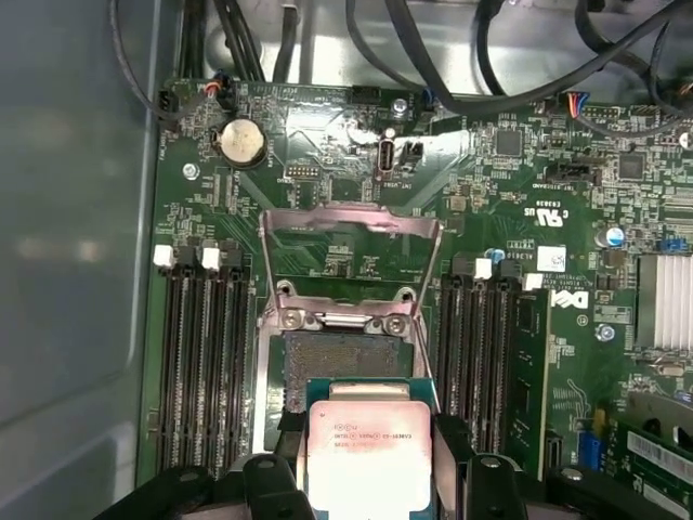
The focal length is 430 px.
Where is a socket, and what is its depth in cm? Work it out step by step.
Pixel: (344, 363)
Endpoints: (283, 373), (412, 350)
Apparent size = sqrt((412 - 283)**2 + (373 - 350)**2) = 131 px
Physical size ~ 5.9 cm
Distance = focal length * physical size / apparent size = 430 * 5.9 / 131 = 19.4 cm
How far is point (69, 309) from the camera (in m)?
0.147
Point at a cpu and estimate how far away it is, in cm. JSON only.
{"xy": [368, 449], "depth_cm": 15.1}
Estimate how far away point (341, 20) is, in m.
0.215
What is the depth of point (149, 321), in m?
0.196
